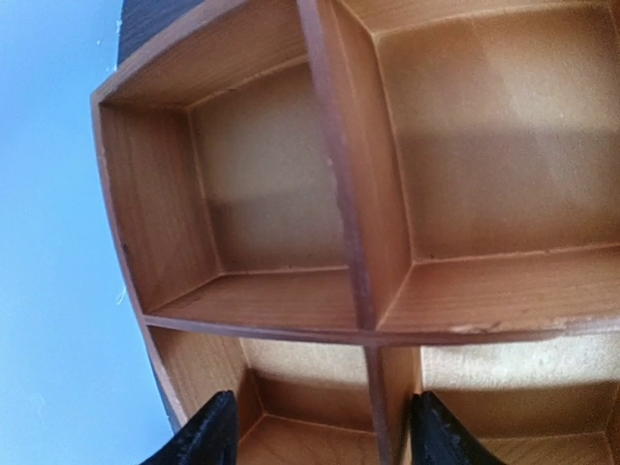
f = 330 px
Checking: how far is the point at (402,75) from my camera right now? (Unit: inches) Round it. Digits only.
4

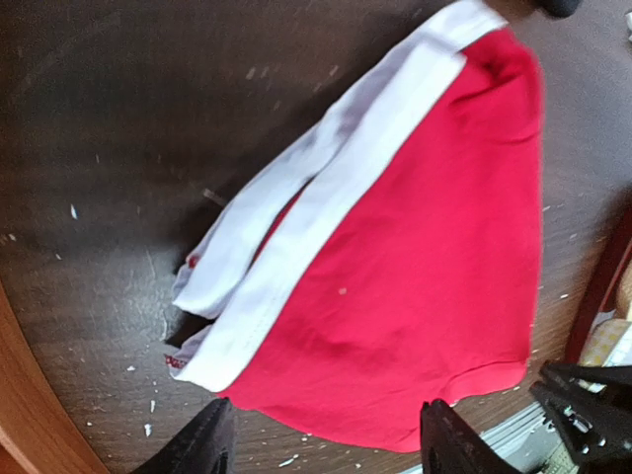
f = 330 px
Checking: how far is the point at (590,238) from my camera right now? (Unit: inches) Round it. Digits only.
10

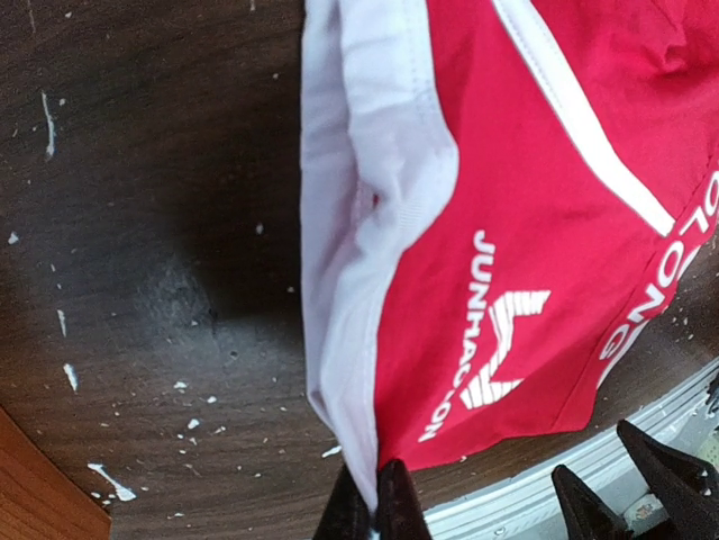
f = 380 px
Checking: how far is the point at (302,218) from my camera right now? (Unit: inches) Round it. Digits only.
3

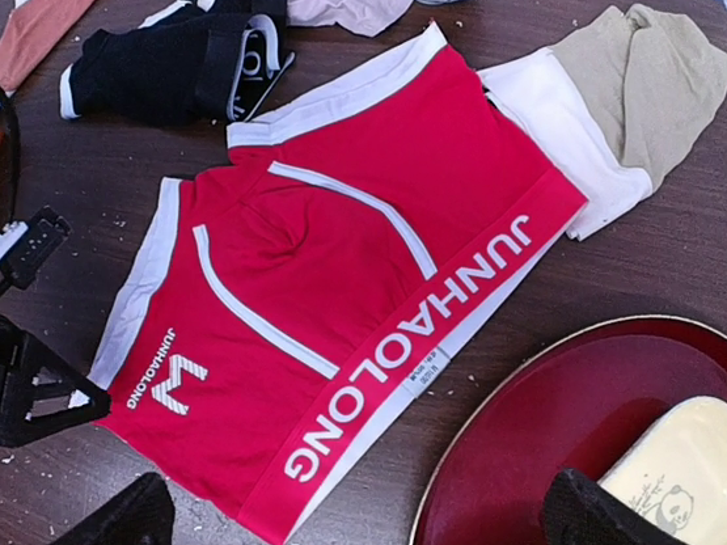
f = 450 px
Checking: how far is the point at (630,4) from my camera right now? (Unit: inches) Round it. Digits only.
13

